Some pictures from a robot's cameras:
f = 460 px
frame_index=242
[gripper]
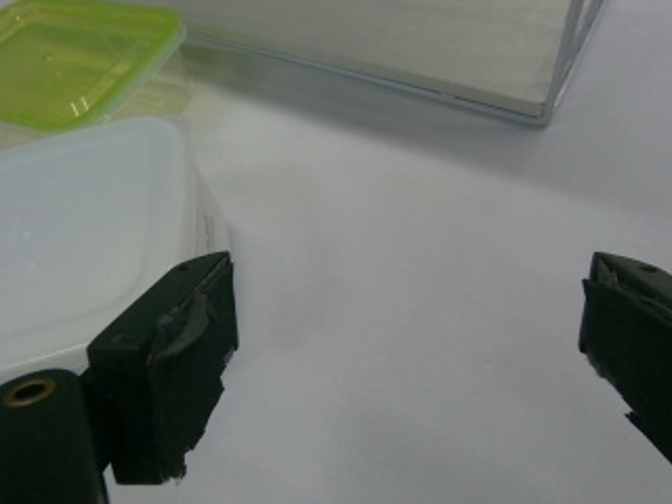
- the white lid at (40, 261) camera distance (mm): 172
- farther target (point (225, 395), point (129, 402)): point (225, 395)
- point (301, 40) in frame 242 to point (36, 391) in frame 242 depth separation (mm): 234
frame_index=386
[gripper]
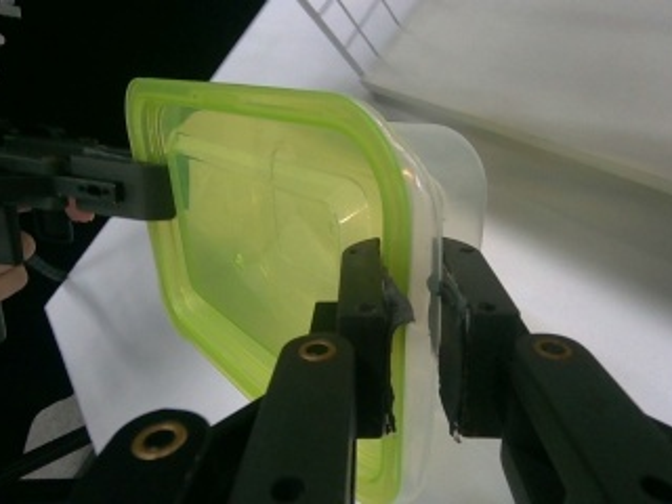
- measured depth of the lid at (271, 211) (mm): 172
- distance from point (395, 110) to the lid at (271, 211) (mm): 144
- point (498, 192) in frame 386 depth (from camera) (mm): 218
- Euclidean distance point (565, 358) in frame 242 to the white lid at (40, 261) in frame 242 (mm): 204
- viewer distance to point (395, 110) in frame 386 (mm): 281
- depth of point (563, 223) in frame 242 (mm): 212
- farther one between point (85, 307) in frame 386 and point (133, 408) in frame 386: point (85, 307) in frame 386
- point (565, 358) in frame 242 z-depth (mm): 180
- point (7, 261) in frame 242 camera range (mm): 175
